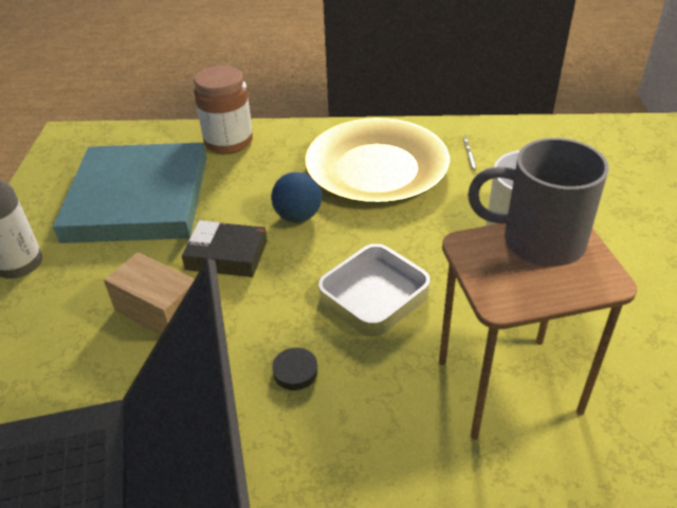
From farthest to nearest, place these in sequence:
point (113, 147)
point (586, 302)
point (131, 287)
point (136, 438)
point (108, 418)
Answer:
point (113, 147) > point (131, 287) > point (108, 418) > point (136, 438) > point (586, 302)

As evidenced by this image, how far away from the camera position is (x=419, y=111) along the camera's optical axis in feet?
6.99

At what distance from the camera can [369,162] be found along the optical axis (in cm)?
101.4

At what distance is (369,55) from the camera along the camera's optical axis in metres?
2.01

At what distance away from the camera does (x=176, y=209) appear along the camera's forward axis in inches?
35.70

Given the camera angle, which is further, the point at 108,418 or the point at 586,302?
the point at 108,418

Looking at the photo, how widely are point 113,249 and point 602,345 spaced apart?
0.60 metres

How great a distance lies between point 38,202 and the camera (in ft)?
3.20

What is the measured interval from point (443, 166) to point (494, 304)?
439mm

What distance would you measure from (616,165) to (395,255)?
38.9cm

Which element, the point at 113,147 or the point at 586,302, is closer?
the point at 586,302

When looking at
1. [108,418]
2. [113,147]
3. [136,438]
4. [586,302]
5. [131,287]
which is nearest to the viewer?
[586,302]

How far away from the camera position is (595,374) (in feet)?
2.11

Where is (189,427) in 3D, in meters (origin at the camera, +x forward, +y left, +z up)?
(0.538, 0.116, -0.135)

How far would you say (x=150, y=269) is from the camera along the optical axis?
2.596 feet

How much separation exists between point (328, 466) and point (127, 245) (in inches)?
16.54

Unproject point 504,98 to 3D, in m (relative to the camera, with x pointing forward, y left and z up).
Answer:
(2.092, -0.501, 0.469)

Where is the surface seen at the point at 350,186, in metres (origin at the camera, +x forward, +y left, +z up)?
(0.970, -0.017, 0.094)

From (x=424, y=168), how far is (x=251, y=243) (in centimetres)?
29.0

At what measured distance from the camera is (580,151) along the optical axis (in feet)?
1.93

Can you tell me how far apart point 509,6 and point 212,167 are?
122.6 centimetres

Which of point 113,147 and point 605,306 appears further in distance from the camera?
point 113,147

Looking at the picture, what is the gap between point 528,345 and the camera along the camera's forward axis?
75.6 cm
